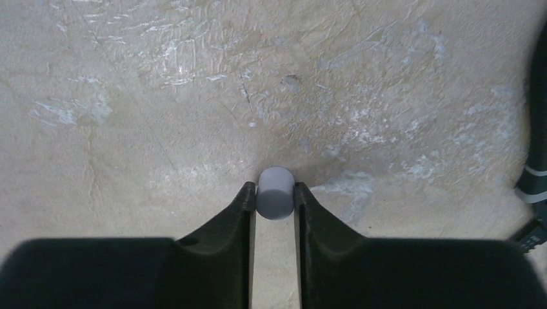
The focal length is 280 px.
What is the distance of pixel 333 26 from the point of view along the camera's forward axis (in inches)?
4.65

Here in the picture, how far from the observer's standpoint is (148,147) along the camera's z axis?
5.93 inches

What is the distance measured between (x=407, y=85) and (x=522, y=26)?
1.89 inches

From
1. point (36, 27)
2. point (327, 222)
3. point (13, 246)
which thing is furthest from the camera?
point (13, 246)

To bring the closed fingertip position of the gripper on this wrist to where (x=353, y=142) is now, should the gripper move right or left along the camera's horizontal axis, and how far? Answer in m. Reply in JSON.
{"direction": "right", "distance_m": 0.040}

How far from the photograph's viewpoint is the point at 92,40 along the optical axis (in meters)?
0.126

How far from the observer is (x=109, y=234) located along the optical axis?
18.2cm

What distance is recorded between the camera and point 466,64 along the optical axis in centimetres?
12.2

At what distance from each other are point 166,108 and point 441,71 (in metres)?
0.130

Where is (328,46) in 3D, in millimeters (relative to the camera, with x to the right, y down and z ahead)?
(21, -49, 122)

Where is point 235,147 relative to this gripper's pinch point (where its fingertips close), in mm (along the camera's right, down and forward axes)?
(-21, -32, -1)

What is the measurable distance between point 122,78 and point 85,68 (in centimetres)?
1.8

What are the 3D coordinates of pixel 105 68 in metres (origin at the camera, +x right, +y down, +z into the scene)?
(-0.083, -0.043, 0.132)

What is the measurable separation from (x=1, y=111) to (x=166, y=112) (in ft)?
0.294

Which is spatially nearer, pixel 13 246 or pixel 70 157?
pixel 70 157

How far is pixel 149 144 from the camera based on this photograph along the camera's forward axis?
0.491 ft

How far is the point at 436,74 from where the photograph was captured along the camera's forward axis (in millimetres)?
124

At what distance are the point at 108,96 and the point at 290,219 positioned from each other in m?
0.118

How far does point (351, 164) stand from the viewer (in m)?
0.148

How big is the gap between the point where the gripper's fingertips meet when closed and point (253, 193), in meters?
0.015

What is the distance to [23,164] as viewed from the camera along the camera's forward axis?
0.161 metres

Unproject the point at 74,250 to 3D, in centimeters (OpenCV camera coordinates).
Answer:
(-2.5, 1.1, 3.4)

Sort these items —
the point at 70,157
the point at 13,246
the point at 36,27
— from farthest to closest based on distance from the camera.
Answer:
the point at 13,246, the point at 70,157, the point at 36,27

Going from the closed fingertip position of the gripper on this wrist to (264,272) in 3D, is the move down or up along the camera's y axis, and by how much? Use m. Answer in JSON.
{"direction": "down", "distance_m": 0.052}

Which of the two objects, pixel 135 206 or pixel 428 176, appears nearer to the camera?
pixel 428 176

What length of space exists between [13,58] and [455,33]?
20.1 centimetres
